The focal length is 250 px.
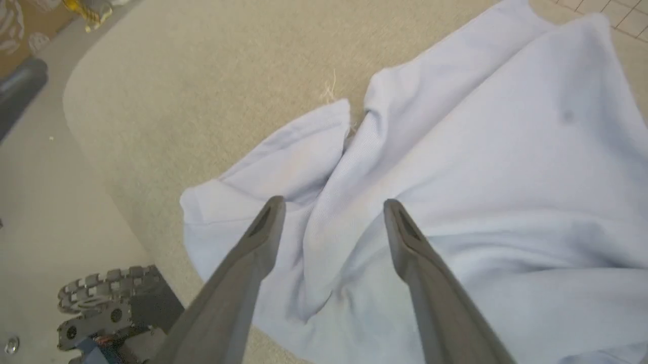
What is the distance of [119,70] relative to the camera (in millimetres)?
302

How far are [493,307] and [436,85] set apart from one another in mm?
174

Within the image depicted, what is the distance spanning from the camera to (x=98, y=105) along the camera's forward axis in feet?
0.970

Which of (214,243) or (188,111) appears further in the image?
(188,111)

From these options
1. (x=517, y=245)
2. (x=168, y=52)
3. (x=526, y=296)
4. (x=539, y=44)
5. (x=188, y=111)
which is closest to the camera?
(x=526, y=296)

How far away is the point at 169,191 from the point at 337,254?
17.8 centimetres

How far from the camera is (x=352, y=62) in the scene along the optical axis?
0.754 ft

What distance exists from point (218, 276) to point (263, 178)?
0.450ft

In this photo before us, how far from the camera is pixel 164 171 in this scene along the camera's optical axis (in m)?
0.244

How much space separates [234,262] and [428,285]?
0.054m

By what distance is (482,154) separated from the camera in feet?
0.603

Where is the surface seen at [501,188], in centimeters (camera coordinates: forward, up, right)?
(17.7, -0.5, 12.8)

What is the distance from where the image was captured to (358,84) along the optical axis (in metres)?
0.221

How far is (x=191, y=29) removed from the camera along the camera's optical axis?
0.952ft

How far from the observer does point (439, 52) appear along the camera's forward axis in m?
0.221

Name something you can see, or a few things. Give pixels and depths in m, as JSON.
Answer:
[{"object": "garment", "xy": [481, 177], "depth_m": 0.181}]

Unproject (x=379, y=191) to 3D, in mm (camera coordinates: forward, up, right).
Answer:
(178, -7, 40)

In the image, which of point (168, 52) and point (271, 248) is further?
point (168, 52)
